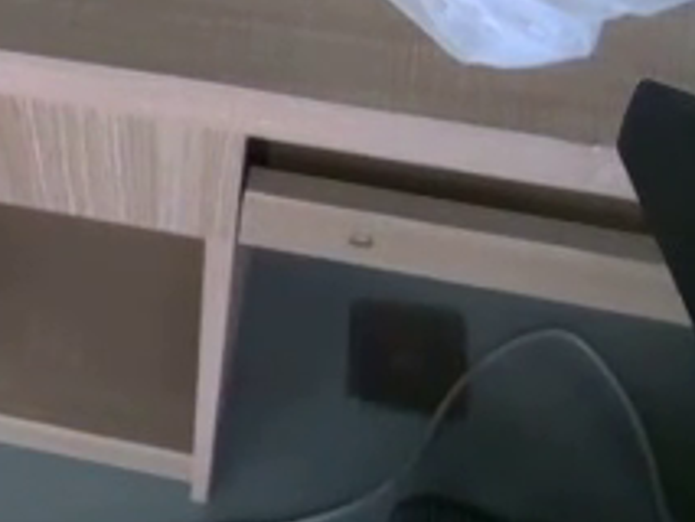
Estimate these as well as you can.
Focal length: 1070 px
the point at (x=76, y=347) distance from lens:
92.0 cm
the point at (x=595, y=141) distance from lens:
39.2 cm
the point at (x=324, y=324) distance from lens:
109.2 cm
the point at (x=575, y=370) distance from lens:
111.3 cm
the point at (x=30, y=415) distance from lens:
89.2 cm
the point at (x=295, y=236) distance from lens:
50.0 cm
